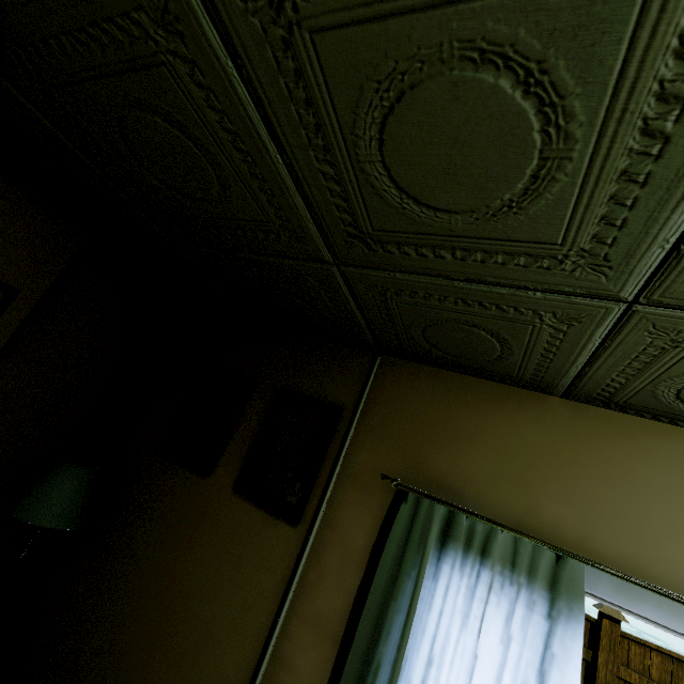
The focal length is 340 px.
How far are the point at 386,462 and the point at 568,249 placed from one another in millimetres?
1386

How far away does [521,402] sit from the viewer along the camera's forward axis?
71.8 inches

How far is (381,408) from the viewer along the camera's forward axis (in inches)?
80.4

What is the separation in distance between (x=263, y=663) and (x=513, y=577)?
1237 mm

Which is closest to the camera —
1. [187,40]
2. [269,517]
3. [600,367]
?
[187,40]

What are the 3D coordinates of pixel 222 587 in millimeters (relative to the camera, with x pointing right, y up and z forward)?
(-651, -1339, 1867)

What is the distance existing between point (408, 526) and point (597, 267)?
139 cm

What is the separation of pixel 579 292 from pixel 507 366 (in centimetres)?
69

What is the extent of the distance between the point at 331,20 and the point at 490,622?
6.74 feet

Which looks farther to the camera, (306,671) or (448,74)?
(306,671)

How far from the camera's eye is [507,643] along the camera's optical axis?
1.38 m

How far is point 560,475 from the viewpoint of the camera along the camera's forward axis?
1.63 metres

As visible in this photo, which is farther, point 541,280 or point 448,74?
point 541,280

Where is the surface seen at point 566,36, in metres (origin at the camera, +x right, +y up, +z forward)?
(0.36, 0.49, 0.55)

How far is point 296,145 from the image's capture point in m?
0.96

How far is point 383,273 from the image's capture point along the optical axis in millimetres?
1359

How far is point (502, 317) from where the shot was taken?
4.35 feet

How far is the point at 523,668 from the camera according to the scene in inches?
52.7

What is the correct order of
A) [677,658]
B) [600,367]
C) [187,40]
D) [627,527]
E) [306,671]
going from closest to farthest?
[187,40] → [600,367] → [627,527] → [306,671] → [677,658]

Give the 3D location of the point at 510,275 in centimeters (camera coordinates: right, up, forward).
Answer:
(54, 21, 110)

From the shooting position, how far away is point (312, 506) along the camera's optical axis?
191 cm

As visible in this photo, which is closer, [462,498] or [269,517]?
[462,498]

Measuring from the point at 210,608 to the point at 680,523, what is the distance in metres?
2.26
